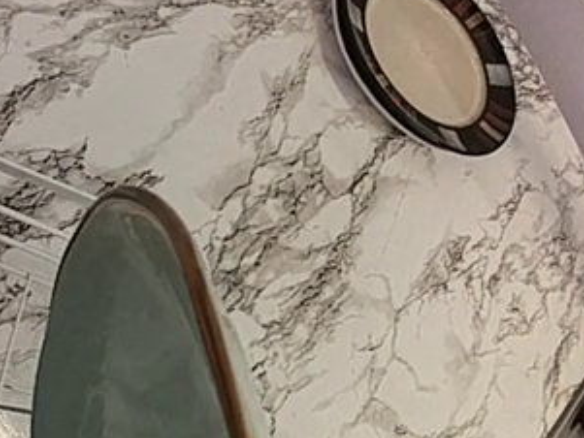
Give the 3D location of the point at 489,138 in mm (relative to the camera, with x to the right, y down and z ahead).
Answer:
(188, -77, 602)

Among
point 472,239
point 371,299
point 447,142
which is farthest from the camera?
point 472,239

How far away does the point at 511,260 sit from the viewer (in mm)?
630

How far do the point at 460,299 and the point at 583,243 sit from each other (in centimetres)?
25.3

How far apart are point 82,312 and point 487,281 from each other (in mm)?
487

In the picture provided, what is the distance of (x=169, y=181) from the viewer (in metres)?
0.438

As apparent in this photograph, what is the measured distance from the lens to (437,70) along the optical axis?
60.9 centimetres

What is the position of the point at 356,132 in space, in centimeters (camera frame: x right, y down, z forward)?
(5.4, -7.4, 55.4)

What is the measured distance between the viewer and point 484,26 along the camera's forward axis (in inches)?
25.93

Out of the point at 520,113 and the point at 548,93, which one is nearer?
the point at 520,113

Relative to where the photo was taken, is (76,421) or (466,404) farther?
(466,404)

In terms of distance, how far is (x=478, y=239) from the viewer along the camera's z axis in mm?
608

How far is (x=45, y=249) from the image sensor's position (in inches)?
14.73

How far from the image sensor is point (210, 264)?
0.435 metres

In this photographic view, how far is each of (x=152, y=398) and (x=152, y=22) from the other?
0.372 m

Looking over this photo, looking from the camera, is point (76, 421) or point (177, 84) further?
point (177, 84)

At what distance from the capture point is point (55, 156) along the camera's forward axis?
39.6 centimetres

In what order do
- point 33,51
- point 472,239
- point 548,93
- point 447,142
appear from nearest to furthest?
point 33,51 → point 447,142 → point 472,239 → point 548,93

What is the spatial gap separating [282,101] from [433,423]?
0.287 m

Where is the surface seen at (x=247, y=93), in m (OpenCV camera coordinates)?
(-0.034, -0.096, 0.498)

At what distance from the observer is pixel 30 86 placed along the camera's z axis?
0.398m

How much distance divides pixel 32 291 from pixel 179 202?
0.120 m

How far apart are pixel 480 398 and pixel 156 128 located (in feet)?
1.170
